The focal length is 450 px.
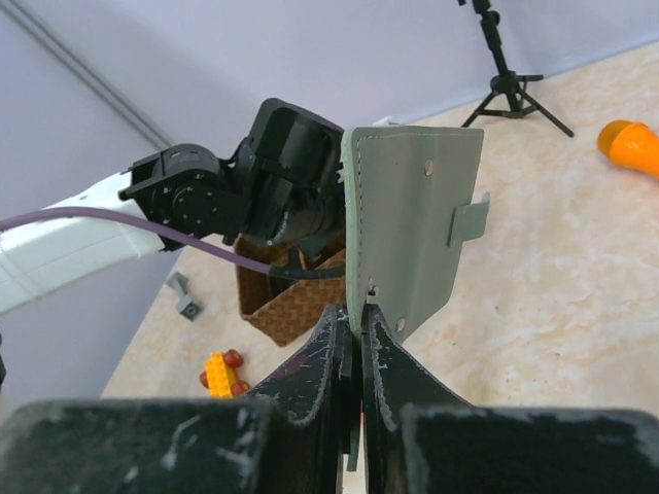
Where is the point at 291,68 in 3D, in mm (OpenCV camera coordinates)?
(-66, -323, 814)

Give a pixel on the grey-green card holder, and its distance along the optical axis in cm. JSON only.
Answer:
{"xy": [410, 220], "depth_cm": 15.8}

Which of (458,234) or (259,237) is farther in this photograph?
(259,237)

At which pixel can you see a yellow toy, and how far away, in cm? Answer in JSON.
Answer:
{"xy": [219, 374], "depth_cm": 63.1}

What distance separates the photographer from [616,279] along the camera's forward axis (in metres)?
0.409

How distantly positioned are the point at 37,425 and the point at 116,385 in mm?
907

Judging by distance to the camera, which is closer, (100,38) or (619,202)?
(619,202)

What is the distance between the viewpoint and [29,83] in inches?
34.83

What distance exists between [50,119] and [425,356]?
85.2cm

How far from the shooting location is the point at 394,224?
148mm

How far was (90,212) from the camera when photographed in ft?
1.099

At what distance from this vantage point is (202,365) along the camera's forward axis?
2.353 ft

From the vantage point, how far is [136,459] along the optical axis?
32mm

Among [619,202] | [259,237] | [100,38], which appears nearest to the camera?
[259,237]

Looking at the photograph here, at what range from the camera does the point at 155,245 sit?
0.359m

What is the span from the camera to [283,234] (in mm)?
384

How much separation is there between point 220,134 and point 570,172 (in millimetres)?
741

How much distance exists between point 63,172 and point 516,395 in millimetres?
903

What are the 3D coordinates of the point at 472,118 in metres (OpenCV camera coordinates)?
(0.213, -0.191, 0.647)
